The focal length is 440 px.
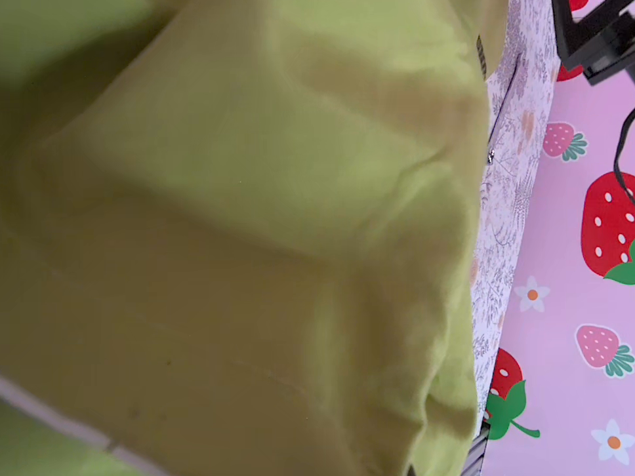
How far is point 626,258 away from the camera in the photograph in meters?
0.688

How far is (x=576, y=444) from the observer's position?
695mm

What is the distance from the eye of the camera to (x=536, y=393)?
2.445ft

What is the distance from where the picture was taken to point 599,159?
740 millimetres

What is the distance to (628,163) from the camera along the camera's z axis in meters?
0.711

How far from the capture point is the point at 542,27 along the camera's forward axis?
1.999ft

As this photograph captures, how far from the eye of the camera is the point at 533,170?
28.61 inches

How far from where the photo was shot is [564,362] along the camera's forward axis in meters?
0.725
